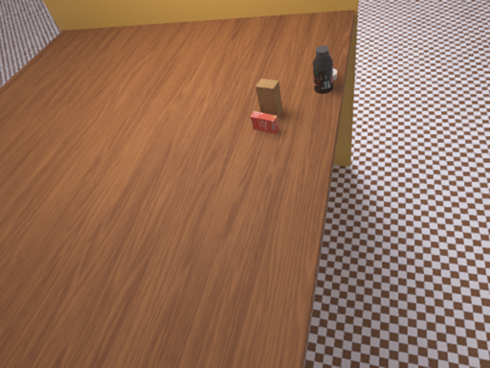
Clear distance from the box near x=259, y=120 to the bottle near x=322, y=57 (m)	0.154 metres
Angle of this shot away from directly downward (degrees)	42 degrees
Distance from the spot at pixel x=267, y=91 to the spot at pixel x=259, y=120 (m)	0.067 metres
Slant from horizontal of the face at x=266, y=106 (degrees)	90 degrees
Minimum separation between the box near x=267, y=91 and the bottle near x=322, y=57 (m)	0.102 metres
